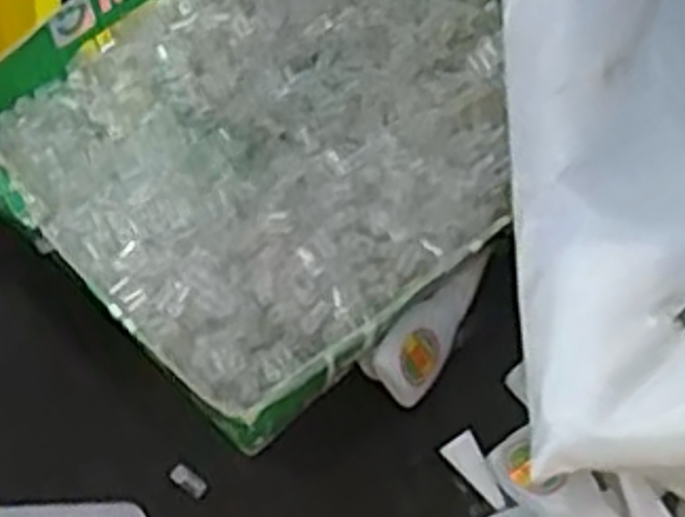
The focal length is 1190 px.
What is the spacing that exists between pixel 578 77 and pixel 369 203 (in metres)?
0.102

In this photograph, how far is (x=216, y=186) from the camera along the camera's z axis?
20.68 inches

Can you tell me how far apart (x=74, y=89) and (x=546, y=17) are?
21.6 centimetres

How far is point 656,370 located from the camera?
0.417 metres

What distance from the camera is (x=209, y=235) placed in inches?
20.04

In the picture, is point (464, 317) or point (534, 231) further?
point (464, 317)

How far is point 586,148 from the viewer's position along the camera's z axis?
46.7 centimetres

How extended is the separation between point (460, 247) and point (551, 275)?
6.6cm

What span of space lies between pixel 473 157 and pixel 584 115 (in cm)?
7.4

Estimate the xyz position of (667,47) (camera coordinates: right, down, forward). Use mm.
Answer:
(128, -84, 485)

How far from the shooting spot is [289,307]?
0.491 m

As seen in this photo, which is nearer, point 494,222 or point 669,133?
point 669,133

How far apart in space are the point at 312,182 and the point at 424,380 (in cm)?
10.1

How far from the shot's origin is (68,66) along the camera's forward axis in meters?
0.554

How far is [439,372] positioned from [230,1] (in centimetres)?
21.0

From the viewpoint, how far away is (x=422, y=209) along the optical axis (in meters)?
0.520

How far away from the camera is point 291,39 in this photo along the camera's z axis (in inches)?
22.44

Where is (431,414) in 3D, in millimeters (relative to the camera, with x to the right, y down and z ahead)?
(36, 64, 494)

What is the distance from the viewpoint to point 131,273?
0.496 metres

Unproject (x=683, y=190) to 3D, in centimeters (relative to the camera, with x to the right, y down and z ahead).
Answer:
(12.4, -2.5, 44.9)
